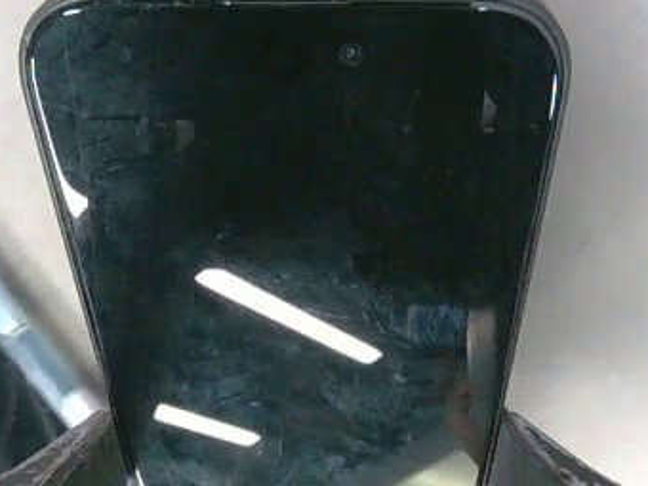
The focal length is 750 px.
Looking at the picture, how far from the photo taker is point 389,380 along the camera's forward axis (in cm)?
12.3

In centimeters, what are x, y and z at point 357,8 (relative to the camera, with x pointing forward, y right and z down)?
(9.4, 0.4, -2.8)

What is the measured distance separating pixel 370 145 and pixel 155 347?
0.050 metres

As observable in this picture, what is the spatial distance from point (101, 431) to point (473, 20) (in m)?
0.087

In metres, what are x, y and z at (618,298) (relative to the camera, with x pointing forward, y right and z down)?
(0.150, 0.060, 0.011)

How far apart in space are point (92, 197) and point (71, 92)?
0.051 ft

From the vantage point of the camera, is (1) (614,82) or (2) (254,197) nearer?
(2) (254,197)

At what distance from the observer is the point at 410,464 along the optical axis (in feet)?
0.436

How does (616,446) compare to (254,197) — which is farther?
(616,446)

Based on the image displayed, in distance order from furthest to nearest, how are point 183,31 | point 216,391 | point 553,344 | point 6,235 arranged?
point 6,235, point 553,344, point 216,391, point 183,31

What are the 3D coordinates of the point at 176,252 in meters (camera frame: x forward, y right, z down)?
(0.113, -0.022, 0.002)

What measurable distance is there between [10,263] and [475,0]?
0.481 feet

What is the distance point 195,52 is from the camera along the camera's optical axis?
98 millimetres

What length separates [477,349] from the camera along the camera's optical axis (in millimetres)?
120

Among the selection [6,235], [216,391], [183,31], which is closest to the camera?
[183,31]

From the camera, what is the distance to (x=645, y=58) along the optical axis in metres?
0.134

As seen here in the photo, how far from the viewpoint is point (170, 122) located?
0.102 meters

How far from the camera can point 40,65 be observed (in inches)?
3.95

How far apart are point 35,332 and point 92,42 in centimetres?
11.7

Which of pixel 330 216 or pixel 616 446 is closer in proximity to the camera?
pixel 330 216

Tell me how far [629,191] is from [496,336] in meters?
0.046

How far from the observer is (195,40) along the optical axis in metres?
0.097

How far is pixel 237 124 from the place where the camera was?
102mm
